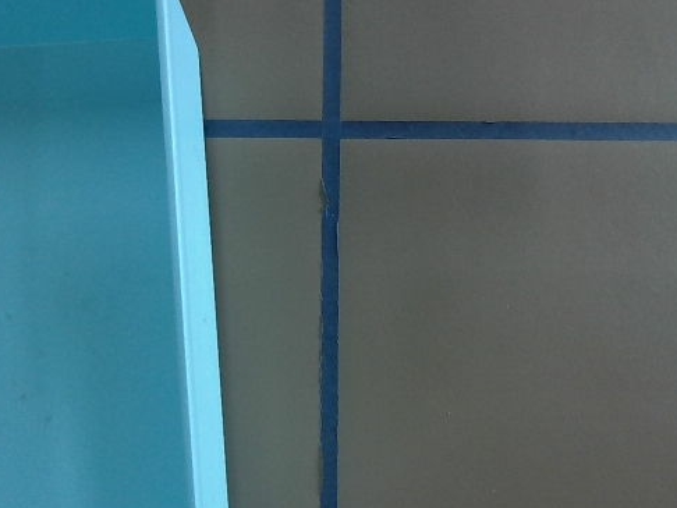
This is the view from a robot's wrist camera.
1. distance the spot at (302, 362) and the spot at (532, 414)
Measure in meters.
0.136
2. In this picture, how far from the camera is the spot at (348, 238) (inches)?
14.6
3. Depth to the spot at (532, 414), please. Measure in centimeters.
36.6
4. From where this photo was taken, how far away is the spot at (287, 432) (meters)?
0.367
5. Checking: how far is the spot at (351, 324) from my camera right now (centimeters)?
36.9
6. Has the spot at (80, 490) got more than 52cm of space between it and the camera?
no
